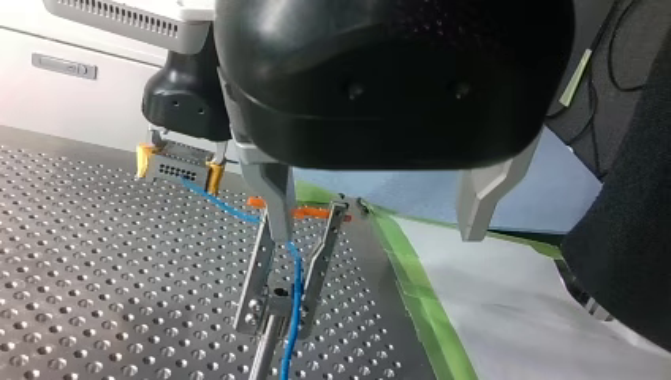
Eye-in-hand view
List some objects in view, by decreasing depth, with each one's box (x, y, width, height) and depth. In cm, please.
1. green tape: [296, 180, 41, 24], 63.2 cm
2. green tape: [373, 212, 103, 168], 40.3 cm
3. metal bracket: [234, 211, 41, 123], 19.4 cm
4. metal bracket: [299, 201, 49, 138], 19.0 cm

